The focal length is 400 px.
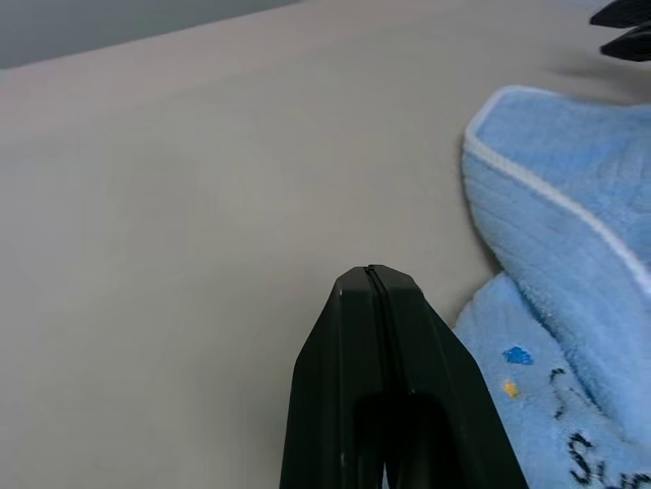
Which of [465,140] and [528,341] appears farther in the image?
[465,140]

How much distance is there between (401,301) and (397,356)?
12mm

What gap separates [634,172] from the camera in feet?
0.742

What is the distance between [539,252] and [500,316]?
0.138 feet

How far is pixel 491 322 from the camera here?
15.7 cm

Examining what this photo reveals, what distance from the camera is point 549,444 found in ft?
0.413

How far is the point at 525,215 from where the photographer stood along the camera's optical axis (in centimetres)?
20.3

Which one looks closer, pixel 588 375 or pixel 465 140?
pixel 588 375

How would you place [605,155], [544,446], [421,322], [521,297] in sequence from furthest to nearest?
[605,155], [521,297], [544,446], [421,322]

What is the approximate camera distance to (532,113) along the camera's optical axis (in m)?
0.298

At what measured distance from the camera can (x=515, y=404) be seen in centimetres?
13.7

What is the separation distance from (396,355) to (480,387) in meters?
0.014

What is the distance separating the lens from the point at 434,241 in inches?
8.89

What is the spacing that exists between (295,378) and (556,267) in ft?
0.494

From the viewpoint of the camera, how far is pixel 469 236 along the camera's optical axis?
0.226 metres

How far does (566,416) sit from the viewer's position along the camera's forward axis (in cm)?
14.3

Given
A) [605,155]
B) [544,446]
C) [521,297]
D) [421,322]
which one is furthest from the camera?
[605,155]

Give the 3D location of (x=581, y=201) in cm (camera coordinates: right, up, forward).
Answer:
(14.2, 2.5, 22.0)

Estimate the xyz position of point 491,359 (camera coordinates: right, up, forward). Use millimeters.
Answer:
(59, -40, 142)

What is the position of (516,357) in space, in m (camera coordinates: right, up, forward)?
(0.072, -0.042, 0.150)

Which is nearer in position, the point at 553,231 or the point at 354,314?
the point at 354,314
